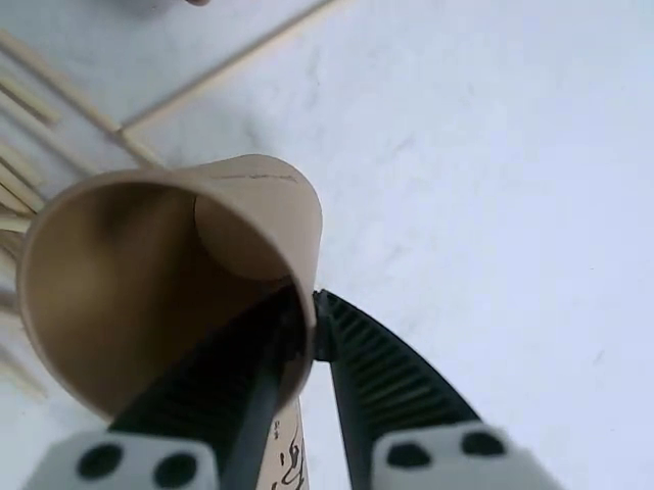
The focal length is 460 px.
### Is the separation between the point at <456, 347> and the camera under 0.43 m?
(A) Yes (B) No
(A)

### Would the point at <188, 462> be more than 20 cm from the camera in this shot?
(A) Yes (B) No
(B)

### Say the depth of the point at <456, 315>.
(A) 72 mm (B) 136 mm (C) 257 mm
(C)

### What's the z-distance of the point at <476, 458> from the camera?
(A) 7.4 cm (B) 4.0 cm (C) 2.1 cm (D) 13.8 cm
(A)

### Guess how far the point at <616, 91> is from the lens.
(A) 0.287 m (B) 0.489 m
(A)

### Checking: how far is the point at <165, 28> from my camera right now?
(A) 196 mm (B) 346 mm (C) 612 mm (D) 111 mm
(A)

